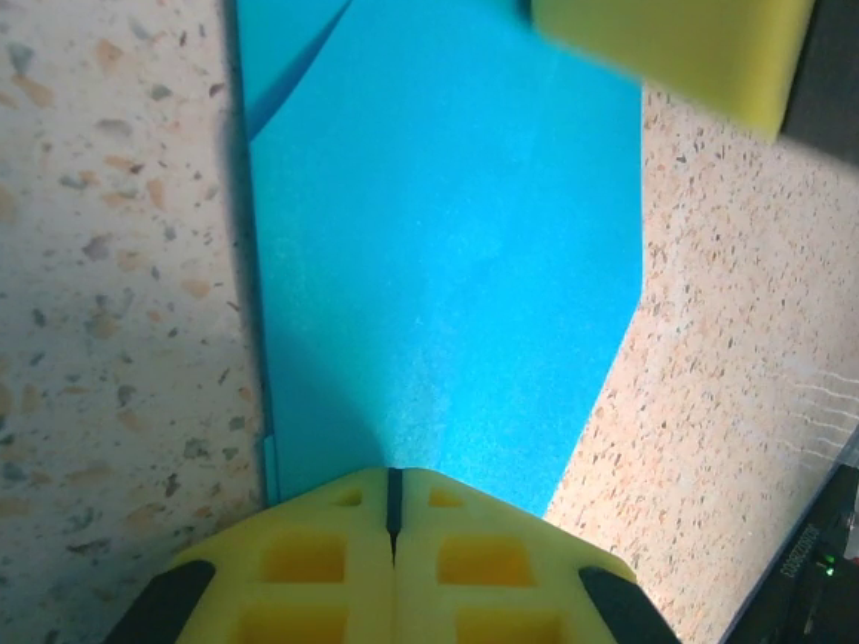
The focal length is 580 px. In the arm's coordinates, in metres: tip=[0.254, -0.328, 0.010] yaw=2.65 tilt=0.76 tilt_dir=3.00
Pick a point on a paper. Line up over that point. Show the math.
Paper: pixel (447, 260)
Going straight down, the gripper lands at: (383, 491)
Gap right in the picture ≈ 0.011 m
Gap up in the picture ≈ 0.038 m
Picture right, in the arm's axes = (cos(yaw), sin(yaw)) = (cos(2.65), sin(2.65)) = (-0.882, 0.472)
Picture up, in the arm's axes = (-sin(yaw), cos(yaw)) = (-0.472, -0.882)
Move = gap right * picture right + gap up * picture up = 0.011 * (-0.882, 0.472) + 0.038 * (-0.472, -0.882) = (-0.028, -0.028) m
New position = tip + move = (0.254, -0.328) + (-0.028, -0.028) = (0.226, -0.356) m
Length of the move = sqrt((-0.028)^2 + (-0.028)^2) = 0.040 m
Already lined up (within 0.02 m)? 0.040 >= 0.02, so no
